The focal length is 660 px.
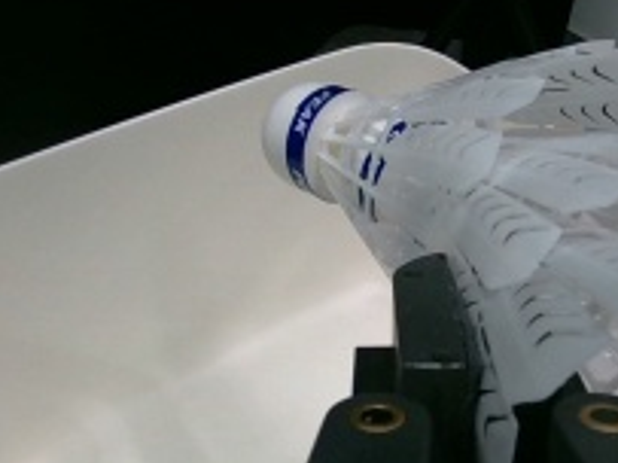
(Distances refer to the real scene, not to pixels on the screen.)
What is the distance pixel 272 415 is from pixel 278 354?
0.117 ft

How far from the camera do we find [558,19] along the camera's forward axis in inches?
50.84

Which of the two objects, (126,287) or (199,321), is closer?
(126,287)

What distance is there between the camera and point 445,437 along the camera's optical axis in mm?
77

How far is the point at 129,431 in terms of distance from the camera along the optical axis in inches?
12.92

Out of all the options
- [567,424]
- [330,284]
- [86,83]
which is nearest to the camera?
[567,424]

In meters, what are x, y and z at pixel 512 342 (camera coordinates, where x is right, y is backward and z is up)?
(0.027, -0.084, -0.015)

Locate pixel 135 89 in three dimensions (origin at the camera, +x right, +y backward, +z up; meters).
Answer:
(-0.264, -1.090, 0.219)

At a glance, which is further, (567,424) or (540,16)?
(540,16)

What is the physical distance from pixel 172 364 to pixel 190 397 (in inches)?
0.76

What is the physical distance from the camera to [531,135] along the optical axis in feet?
0.50

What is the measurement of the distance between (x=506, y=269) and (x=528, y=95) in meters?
0.07

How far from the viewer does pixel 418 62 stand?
290mm

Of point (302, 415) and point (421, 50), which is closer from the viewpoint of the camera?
point (421, 50)

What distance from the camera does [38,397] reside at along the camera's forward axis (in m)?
0.31

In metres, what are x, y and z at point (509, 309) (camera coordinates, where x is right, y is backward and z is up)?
(0.028, -0.090, -0.011)

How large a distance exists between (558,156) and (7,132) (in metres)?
1.03

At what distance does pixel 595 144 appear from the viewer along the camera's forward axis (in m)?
0.14

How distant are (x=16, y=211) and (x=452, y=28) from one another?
47.87 inches

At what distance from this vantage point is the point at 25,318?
28.9cm

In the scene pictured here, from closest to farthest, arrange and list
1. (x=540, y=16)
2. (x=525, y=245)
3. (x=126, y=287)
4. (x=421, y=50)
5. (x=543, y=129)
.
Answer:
1. (x=525, y=245)
2. (x=543, y=129)
3. (x=421, y=50)
4. (x=126, y=287)
5. (x=540, y=16)

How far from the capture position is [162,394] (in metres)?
0.34

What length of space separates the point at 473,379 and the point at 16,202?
222 millimetres
